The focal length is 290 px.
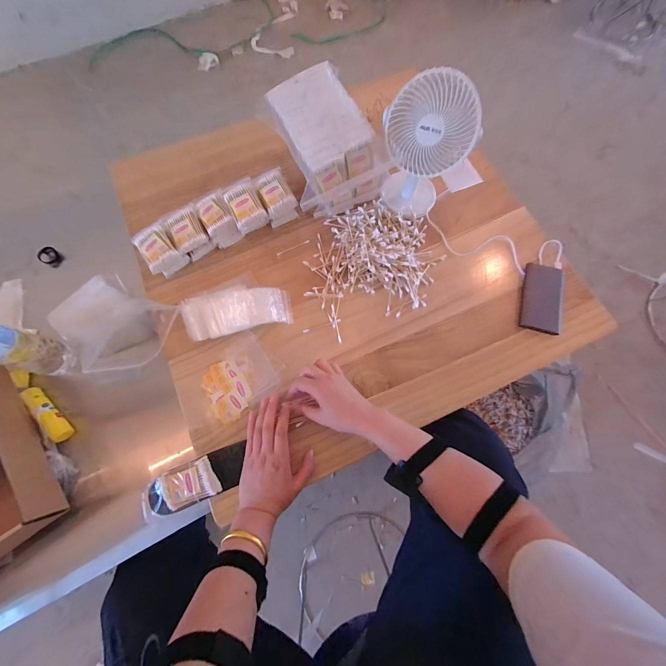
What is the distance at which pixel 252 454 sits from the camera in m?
0.44

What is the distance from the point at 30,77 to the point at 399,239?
2086 mm

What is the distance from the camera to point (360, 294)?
21.49 inches

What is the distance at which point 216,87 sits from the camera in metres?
1.39

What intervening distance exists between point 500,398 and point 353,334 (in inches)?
25.99

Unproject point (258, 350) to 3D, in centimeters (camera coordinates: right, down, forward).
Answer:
(-13.2, 3.1, 51.2)

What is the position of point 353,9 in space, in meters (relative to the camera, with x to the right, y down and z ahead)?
(0.113, -1.753, 1.562)

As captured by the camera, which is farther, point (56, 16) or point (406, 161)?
point (56, 16)

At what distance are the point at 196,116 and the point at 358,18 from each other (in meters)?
1.03

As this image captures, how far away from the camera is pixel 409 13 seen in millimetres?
1566

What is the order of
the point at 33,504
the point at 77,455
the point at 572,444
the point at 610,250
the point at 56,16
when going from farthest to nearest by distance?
the point at 56,16
the point at 610,250
the point at 572,444
the point at 77,455
the point at 33,504

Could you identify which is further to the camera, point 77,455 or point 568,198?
point 568,198

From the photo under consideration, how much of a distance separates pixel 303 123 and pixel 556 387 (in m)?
0.92

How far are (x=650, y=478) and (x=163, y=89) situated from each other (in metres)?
2.50

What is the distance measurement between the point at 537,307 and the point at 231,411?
58.4 cm

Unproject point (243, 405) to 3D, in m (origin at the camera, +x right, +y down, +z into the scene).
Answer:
(-0.152, 0.123, 0.491)

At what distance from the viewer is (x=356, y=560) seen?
0.87m

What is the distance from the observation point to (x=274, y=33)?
1.48 meters

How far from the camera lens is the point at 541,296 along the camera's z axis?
1.774ft

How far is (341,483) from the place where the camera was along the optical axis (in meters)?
0.93

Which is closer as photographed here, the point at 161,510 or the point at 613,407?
the point at 161,510

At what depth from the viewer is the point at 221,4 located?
1.56 metres

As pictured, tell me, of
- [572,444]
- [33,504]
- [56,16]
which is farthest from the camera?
[56,16]
